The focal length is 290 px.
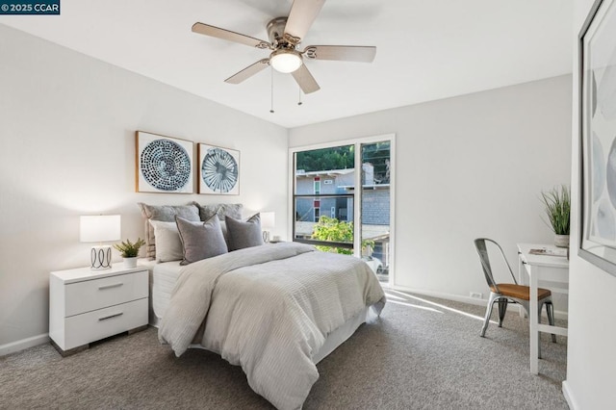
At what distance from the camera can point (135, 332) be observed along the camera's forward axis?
8.69ft

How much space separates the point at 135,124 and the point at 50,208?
1125 millimetres

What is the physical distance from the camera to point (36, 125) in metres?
2.41

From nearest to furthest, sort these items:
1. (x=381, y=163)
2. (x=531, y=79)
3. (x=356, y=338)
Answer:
(x=356, y=338) → (x=531, y=79) → (x=381, y=163)

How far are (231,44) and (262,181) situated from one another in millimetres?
2386

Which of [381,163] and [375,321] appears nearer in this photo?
[375,321]

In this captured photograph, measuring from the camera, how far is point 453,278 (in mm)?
3605

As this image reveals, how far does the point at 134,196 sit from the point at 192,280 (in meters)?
1.46

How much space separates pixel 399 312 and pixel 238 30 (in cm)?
318

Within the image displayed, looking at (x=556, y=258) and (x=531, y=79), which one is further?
(x=531, y=79)

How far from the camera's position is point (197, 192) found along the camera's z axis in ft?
12.0

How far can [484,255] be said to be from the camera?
260 centimetres

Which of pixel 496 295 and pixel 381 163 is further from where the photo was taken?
pixel 381 163

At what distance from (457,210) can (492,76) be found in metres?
1.53

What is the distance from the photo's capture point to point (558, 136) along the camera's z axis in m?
3.03

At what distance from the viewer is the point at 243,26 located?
7.40 ft

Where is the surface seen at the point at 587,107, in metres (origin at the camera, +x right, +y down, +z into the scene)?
(1.38, -0.48, 1.42)

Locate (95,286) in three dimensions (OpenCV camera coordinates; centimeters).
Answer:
(-175, 67, 237)

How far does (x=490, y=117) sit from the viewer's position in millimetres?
3381

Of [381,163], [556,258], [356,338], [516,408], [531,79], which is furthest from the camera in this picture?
[381,163]

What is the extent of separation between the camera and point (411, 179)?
154 inches

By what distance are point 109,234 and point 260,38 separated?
215cm

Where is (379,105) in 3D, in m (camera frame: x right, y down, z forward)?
(0.99, -1.37, 3.95)
